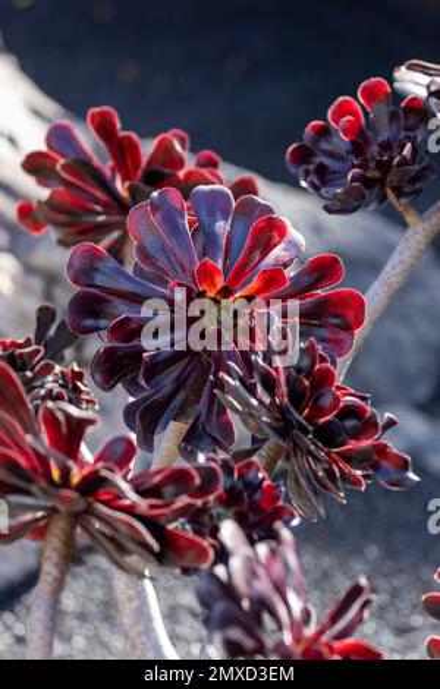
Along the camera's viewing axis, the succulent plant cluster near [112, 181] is 1180 mm out.
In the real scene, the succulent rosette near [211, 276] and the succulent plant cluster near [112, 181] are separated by 277 mm, point to point.
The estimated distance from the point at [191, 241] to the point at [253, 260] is 36 mm.
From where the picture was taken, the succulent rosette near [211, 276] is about 923 mm away.
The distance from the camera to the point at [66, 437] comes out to 842 mm.
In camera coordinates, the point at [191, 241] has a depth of 937 mm.
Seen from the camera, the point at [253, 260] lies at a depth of 930 mm.
